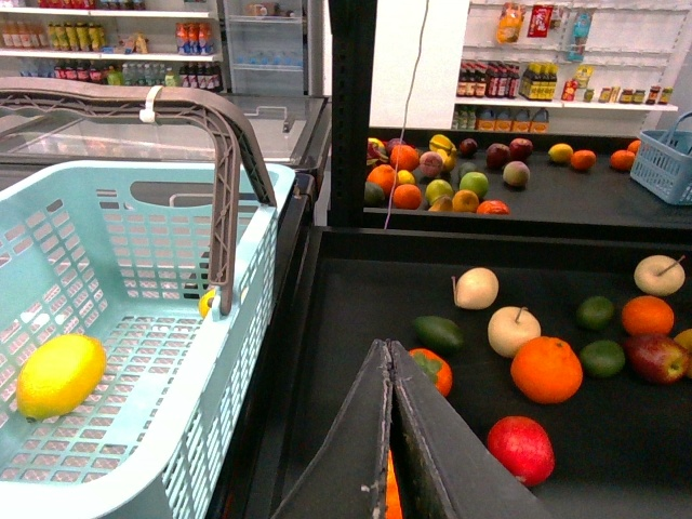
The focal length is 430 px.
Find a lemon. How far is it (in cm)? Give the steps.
Location: (60, 375)
Endpoints: (34, 351), (84, 401)
Size in the image = √((84 - 34)² + (401 - 351)²) = 71 px
Real size ≈ 6.3 cm
Distance from the camera = focal length · real size / size in the image = 430 · 6.3 / 71 = 38.2 cm
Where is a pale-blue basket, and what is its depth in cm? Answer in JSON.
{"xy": [162, 227], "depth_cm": 49.9}
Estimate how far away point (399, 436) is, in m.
0.078
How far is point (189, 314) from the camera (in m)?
0.539
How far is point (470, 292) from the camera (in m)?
0.802
